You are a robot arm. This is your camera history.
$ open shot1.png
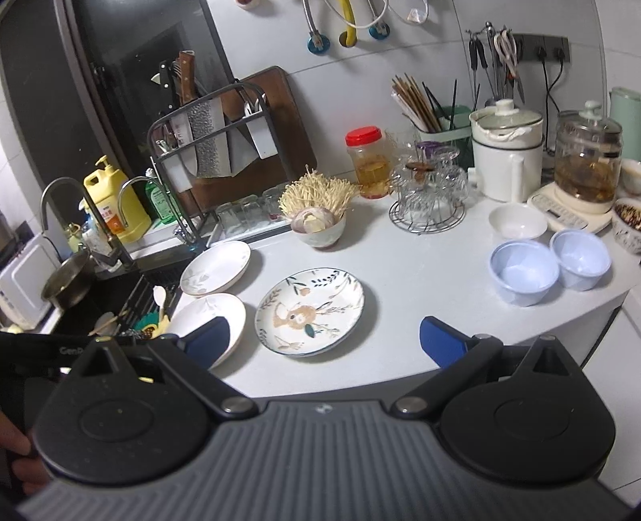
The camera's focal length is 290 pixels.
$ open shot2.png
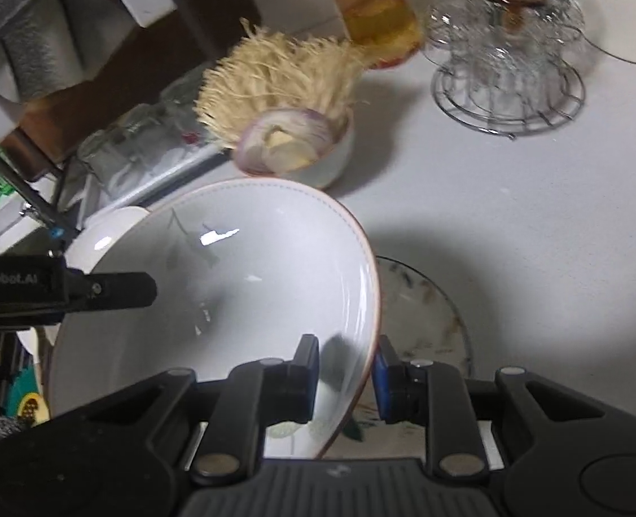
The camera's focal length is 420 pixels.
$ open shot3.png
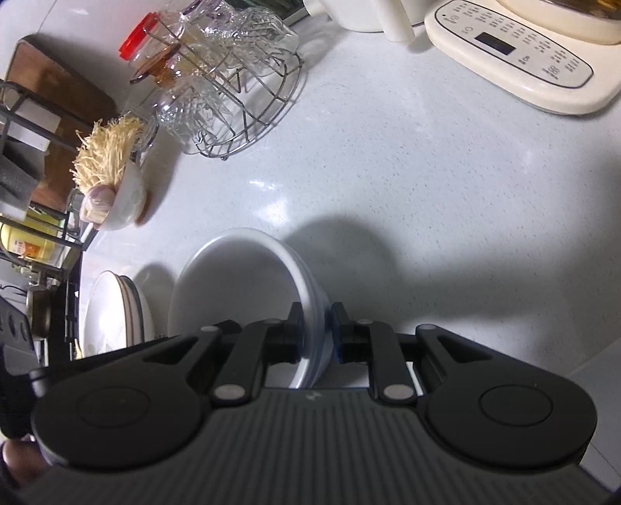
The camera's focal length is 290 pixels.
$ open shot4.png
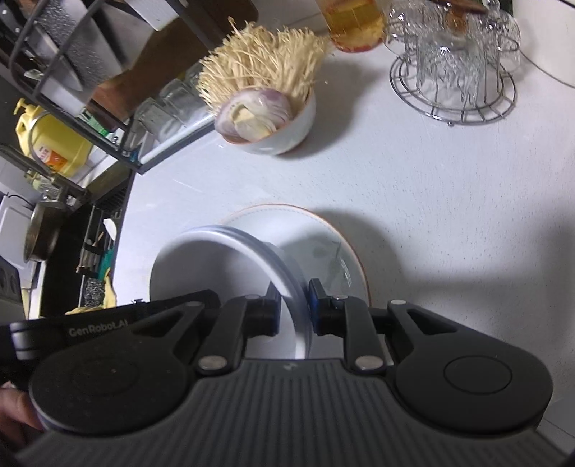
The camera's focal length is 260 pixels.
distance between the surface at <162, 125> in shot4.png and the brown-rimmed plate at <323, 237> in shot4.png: 44.0 cm
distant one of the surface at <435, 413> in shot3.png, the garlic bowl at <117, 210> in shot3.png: the garlic bowl at <117, 210> in shot3.png
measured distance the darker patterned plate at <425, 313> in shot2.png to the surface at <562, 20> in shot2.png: 31.8 cm
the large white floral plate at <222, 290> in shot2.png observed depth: 21.5 cm
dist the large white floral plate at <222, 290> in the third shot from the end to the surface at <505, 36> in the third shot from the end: 30.6 cm
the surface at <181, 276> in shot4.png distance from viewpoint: 17.2 cm
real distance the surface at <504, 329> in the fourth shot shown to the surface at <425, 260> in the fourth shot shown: 9.9 cm
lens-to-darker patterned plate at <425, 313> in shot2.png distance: 28.4 cm
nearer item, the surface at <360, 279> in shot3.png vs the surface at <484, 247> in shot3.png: the surface at <484, 247> in shot3.png
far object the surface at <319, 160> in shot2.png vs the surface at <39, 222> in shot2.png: the surface at <39, 222> in shot2.png
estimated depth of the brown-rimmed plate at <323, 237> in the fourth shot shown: 21.1 cm
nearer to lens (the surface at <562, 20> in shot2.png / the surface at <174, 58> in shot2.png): the surface at <562, 20> in shot2.png
